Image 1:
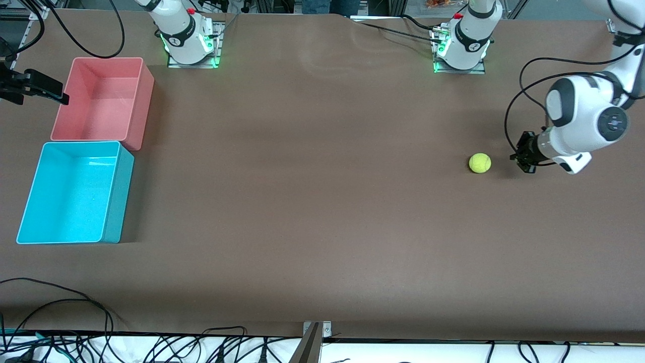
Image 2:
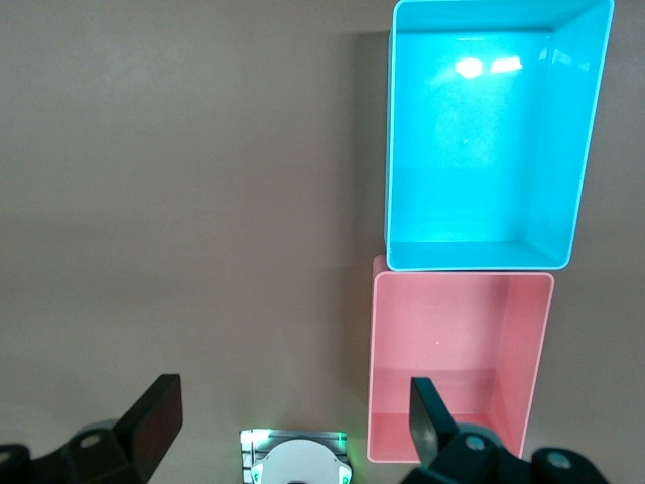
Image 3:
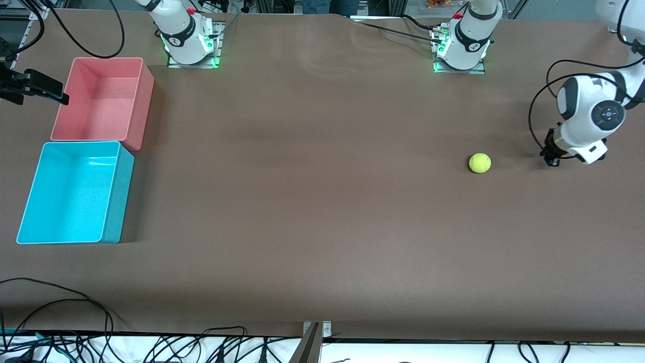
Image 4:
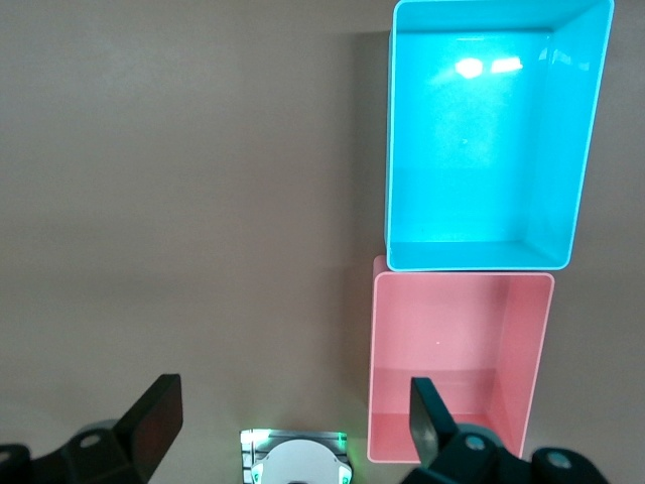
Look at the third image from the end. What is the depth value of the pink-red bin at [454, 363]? Approximately 66.8cm.
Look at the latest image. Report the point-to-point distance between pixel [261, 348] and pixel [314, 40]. Roughly 48.7cm in a straight line.
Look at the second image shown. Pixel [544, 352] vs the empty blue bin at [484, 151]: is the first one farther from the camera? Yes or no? yes
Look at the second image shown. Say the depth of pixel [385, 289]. 63.1cm from the camera.
